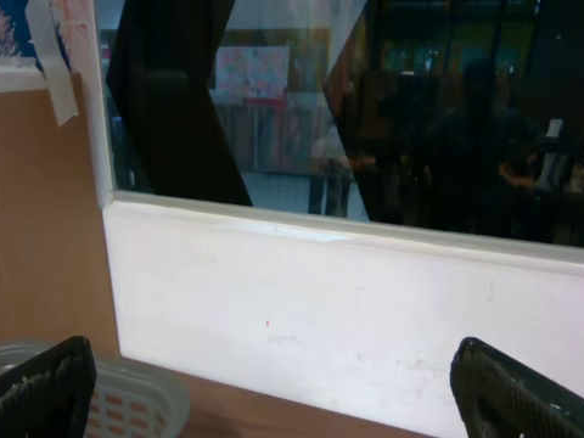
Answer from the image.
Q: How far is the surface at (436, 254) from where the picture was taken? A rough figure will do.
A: 63 cm
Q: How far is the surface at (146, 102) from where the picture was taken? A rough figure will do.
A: 72 cm
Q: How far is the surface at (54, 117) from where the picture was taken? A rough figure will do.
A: 62 cm
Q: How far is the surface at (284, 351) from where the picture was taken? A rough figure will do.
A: 76 cm
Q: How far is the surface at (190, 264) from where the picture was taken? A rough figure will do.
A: 75 cm
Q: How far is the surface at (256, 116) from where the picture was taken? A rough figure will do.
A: 67 cm
